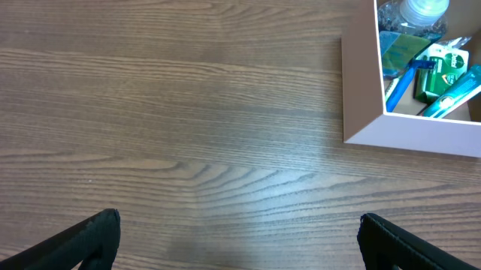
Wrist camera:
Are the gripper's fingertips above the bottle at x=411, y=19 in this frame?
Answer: No.
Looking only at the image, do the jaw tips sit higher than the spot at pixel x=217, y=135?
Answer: No.
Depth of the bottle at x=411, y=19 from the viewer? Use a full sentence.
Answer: The bottle at x=411, y=19 lies at roughly 0.262 meters from the camera.
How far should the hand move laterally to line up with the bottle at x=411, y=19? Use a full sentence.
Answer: Lining my fingers up with the bottle at x=411, y=19 takes a sideways move of 0.185 meters to the right.
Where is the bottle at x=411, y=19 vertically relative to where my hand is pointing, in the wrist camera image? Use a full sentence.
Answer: In the gripper's own frame, the bottle at x=411, y=19's up/down displacement from the approach line is 0.071 meters up.
